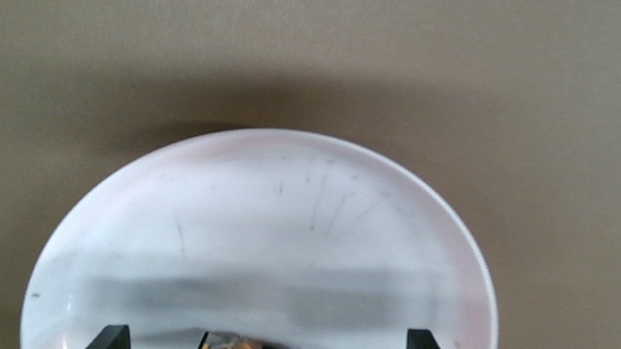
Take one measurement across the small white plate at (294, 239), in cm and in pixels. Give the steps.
Actual span ≈ 17.7 cm
Edges: (27, 293), (493, 293)
Apparent span = 493 − 27 = 466 px
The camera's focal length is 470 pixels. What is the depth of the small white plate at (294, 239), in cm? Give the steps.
Distance from the camera = focal length × actual span / apparent span = 470 × 17.7 / 466 = 17.9 cm
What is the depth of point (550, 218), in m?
0.20
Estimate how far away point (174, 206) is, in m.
0.18
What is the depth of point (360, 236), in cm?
19.1
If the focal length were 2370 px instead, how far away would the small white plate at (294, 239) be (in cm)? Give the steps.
Distance from the camera = focal length × actual span / apparent span = 2370 × 17.7 / 466 = 90.0 cm
